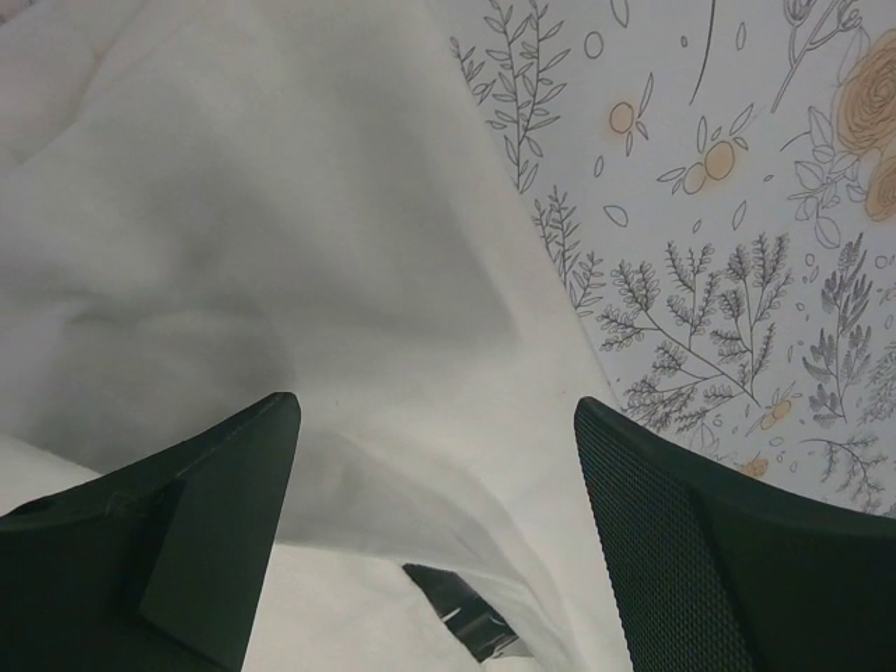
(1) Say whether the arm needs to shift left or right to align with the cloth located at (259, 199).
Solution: Hmm, left.
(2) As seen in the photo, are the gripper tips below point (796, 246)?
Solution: Yes.
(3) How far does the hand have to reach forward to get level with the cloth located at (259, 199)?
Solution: Estimated 3 centimetres.
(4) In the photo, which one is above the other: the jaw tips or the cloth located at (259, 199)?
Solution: In the photo, the cloth located at (259, 199) is above the jaw tips.
